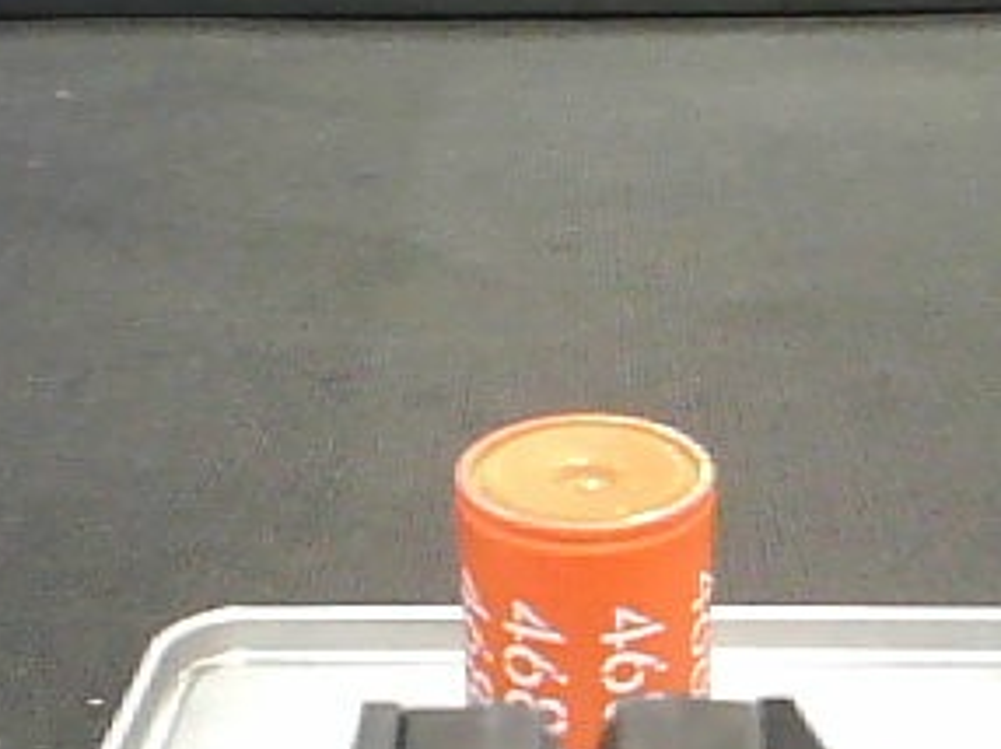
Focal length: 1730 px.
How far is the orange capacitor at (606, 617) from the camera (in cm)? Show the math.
Actual size ≈ 4.2 cm
Edge pixels: (467, 617), (708, 617)
Apparent size = 708 − 467 = 241 px
Depth = focal length × actual size ÷ apparent size = 1730 × 4.2 ÷ 241 = 30.1 cm
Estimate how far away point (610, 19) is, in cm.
98.2
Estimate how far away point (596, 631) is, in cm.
28.8
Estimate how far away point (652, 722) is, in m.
0.104
